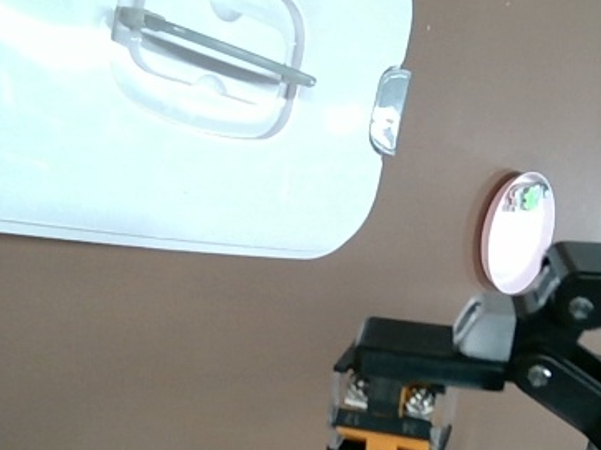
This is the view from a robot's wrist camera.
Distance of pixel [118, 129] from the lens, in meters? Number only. 0.352
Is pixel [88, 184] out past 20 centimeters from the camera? yes
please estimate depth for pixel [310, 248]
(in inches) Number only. 18.0
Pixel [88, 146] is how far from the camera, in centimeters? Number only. 34.3
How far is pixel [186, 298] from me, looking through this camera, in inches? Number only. 22.8
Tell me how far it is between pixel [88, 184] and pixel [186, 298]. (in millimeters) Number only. 248
